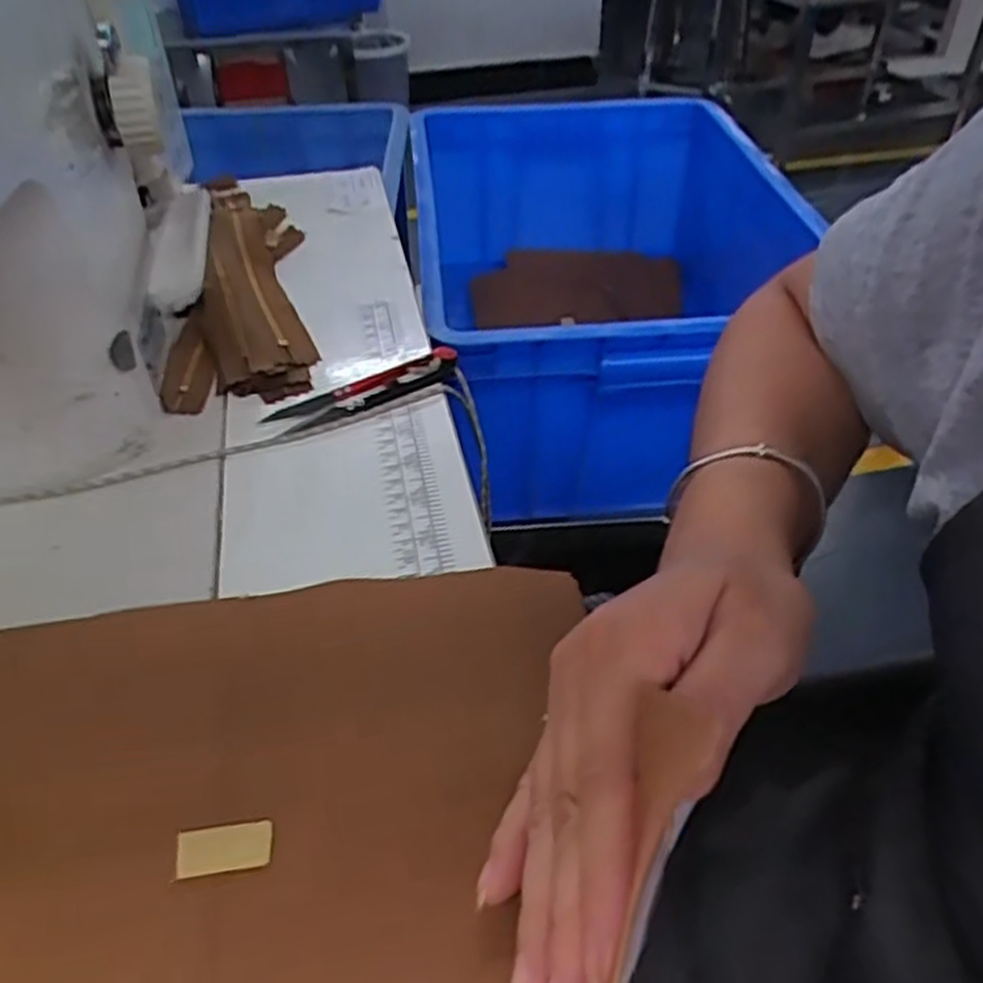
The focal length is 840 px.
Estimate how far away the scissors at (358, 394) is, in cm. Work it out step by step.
Opposite edges: (263, 423), (451, 348)
Physical size across the view: about 10.5 cm
Apparent size = sqrt((451 - 263)^2 + (423 - 348)^2) = 202 px
Distance from the camera = focal length * physical size / apparent size = 840 * 10.5 / 202 = 43.7 cm
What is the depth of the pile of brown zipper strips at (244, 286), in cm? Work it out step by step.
Opposite edges: (235, 181), (187, 414)
Physical size across the view: about 15.2 cm
Apparent size = sqrt((235 - 187)^2 + (414 - 181)^2) = 238 px
Distance from the camera = focal length * physical size / apparent size = 840 * 15.2 / 238 = 53.6 cm
